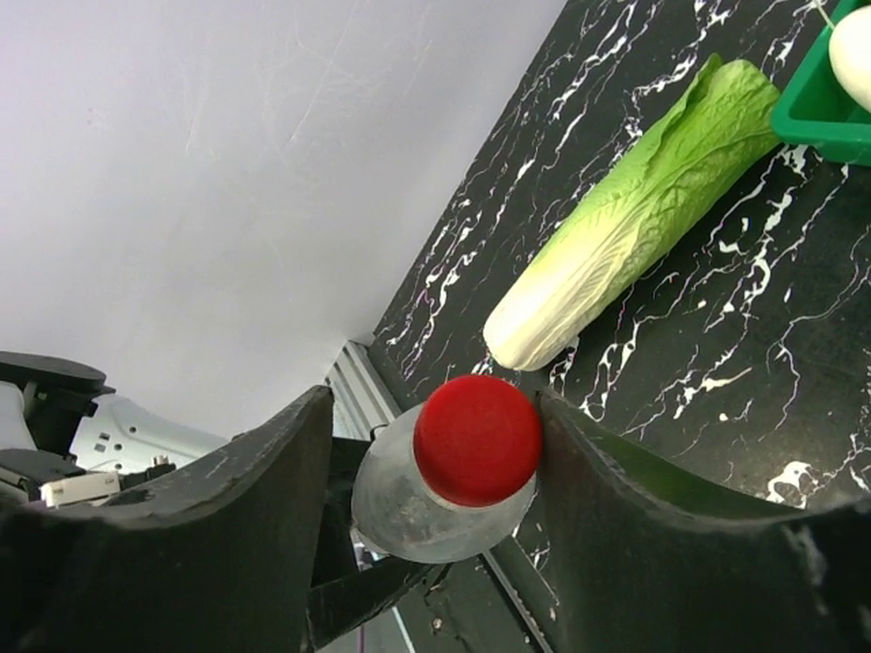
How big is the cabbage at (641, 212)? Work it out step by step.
True size ≈ 29.2 cm
Edge pixels: (503, 365), (765, 77)
Size in the image = √((765 − 503)² + (365 − 77)²) = 389 px
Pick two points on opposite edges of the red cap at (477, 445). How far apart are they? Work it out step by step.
True size ≈ 3.2 cm
Edge pixels: (477, 376), (477, 506)
Size in the image = 506 − 376 = 130 px
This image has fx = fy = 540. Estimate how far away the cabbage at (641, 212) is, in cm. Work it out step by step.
Depth = focal length × true size ÷ size in the image = 540 × 29.2 ÷ 389 = 40.5 cm
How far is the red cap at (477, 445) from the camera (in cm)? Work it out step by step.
Depth = focal length × true size ÷ size in the image = 540 × 3.2 ÷ 130 = 13.3 cm
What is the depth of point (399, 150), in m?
0.720
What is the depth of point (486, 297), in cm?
61.5
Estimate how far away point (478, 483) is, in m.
0.126
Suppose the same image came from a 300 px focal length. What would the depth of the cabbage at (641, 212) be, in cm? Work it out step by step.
Depth = focal length × true size ÷ size in the image = 300 × 29.2 ÷ 389 = 22.5 cm
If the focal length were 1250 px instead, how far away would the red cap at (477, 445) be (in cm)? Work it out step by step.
Depth = focal length × true size ÷ size in the image = 1250 × 3.2 ÷ 130 = 30.8 cm
